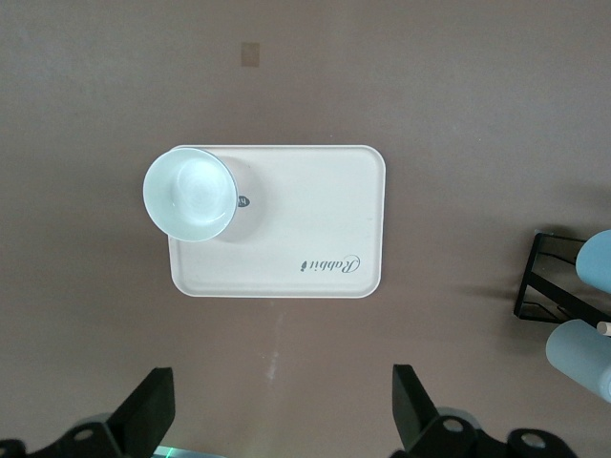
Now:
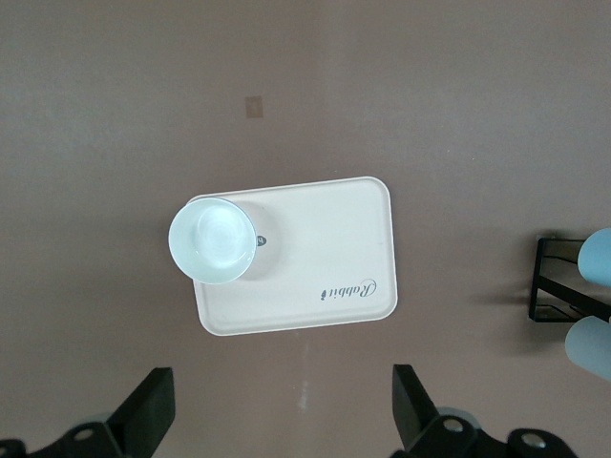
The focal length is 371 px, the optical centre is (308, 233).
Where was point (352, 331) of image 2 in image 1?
[329, 307]
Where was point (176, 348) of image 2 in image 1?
[145, 304]
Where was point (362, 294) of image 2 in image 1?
[344, 270]
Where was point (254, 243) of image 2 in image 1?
[234, 203]
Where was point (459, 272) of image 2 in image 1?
[448, 259]
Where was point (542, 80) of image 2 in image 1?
[568, 61]
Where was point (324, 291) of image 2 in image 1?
[304, 262]
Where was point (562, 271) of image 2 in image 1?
[556, 270]
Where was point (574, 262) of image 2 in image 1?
[571, 263]
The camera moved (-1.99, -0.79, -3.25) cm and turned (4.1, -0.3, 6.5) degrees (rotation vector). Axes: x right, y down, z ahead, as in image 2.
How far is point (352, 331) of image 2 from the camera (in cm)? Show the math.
Same point in image 1: (329, 307)
Lens distortion: small
Corrected for the turn = (329, 307) rotated by (-4.1, 0.3, -6.5) degrees = (341, 332)
Shift in x = 341 - 352 = -11 px
Pixels from centre = 341 - 308 = 33 px
Depth = (focal length * move right - pixels from centre * move ahead) / shift = (371 * (-1.99) - 33 * (-3.25)) / (-11) = (-738.29 - (-107.25)) / (-11) = -631.04 / (-11) = 57.4 cm
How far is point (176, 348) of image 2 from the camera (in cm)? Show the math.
Same point in image 1: (145, 304)
Lens distortion: small
Corrected for the turn = (145, 304) rotated by (-4.1, 0.3, -6.5) degrees = (155, 350)
Shift in x = 155 - 176 = -21 px
Pixels from centre = 155 - 308 = -153 px
Depth = (focal length * move right - pixels from centre * move ahead) / shift = (371 * (-1.99) - (-153) * (-3.25)) / (-21) = (-738.29 - 497.25) / (-21) = -1235.54 / (-21) = 58.8 cm
